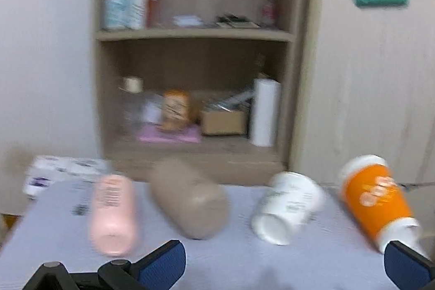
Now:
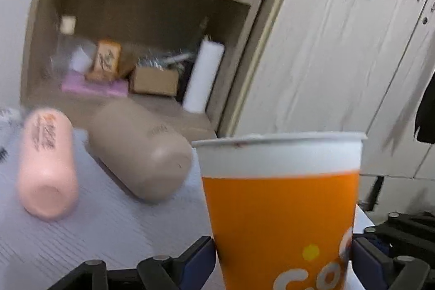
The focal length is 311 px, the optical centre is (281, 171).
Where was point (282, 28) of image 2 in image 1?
[322, 57]
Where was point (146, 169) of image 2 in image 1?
[188, 215]
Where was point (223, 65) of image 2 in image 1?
[283, 98]
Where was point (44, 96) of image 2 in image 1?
[123, 150]
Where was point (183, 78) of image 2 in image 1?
[248, 116]
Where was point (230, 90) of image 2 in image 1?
[290, 122]
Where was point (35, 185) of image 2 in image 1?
[102, 235]
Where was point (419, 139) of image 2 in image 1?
out of view
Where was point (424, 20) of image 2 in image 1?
out of view
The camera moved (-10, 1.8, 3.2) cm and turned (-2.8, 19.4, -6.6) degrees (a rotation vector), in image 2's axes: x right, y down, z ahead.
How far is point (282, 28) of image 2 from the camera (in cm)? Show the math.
In image 1: (322, 57)
Lens distortion: too large to triangulate
Estimated depth ≈ 60.2 cm
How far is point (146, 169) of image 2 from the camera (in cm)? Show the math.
In image 1: (188, 215)
Lens distortion: too large to triangulate
Estimated depth ≈ 26.4 cm
